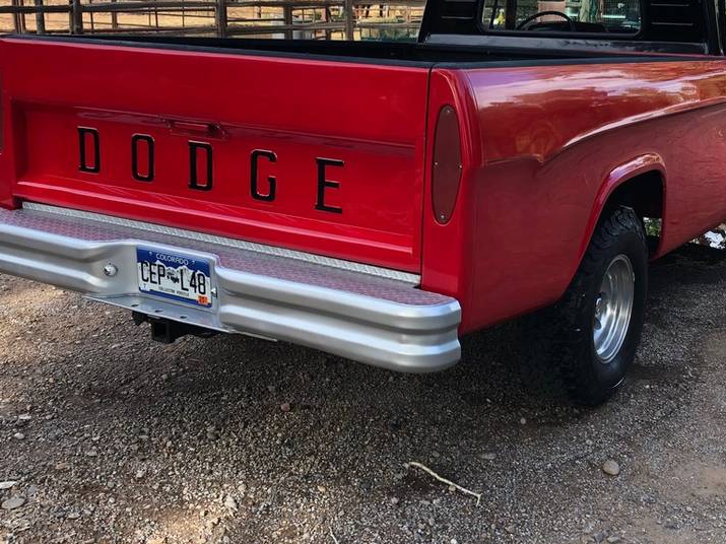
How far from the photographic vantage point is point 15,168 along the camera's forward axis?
3.78m

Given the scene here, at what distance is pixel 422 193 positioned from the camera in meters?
2.77

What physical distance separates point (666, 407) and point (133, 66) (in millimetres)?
2415

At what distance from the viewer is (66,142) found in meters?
3.64

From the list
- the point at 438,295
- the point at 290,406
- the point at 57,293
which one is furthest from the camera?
the point at 57,293

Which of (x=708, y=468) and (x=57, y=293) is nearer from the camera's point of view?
(x=708, y=468)

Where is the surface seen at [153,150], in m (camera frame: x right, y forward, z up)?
(-0.71, 3.37, 0.41)

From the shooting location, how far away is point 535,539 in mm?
3005

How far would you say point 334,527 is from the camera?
3.08 meters

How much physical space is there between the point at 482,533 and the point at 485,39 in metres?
2.95

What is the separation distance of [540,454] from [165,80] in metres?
1.85

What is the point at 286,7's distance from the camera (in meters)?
16.0

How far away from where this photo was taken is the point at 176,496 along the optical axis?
129 inches

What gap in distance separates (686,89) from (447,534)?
2.11 m

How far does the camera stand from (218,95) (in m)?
3.10

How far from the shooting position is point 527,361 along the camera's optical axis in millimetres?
3595

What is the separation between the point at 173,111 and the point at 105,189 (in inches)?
19.7

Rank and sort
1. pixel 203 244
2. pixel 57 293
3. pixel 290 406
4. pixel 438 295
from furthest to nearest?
pixel 57 293 > pixel 290 406 > pixel 203 244 > pixel 438 295

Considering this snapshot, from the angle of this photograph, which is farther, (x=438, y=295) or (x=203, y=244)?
(x=203, y=244)

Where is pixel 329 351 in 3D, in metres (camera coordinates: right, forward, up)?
(-0.10, 2.86, -0.23)

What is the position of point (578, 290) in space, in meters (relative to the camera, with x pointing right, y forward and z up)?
(0.77, 3.44, -0.07)

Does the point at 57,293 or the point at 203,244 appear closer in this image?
the point at 203,244

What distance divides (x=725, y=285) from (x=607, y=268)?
215 centimetres
